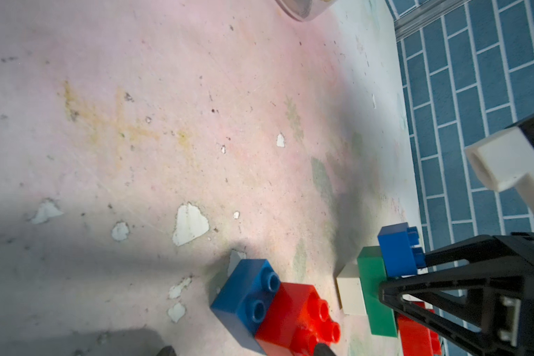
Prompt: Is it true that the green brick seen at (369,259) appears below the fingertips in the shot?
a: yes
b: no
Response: b

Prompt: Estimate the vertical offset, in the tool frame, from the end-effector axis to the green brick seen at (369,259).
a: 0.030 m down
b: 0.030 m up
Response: a

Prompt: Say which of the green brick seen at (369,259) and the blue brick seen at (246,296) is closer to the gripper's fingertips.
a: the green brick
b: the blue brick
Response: b

